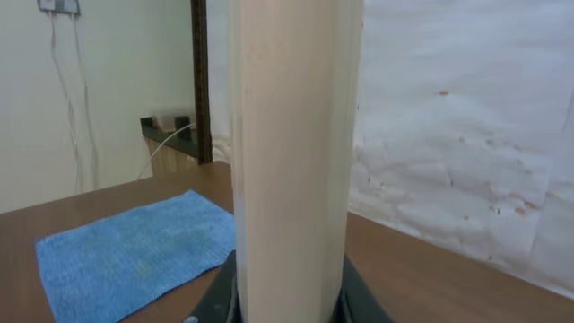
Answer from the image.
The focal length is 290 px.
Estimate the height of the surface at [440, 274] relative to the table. Its height is 0.0 centimeters.
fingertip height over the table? The tips are 22.6 centimeters up.
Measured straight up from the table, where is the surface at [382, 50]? It's 31.5 centimeters up.
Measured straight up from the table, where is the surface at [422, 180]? Its height is 10.4 centimeters.
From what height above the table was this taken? The camera is at 28.5 centimeters.
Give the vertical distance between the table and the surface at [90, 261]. It's 0.0 centimeters up.
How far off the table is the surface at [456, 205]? It's 7.8 centimeters up.
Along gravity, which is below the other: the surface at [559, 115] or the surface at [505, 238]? It's the surface at [505, 238].
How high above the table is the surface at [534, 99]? It's 24.4 centimeters up.
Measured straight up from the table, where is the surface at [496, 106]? Its height is 23.3 centimeters.
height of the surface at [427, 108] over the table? Its height is 22.2 centimeters.
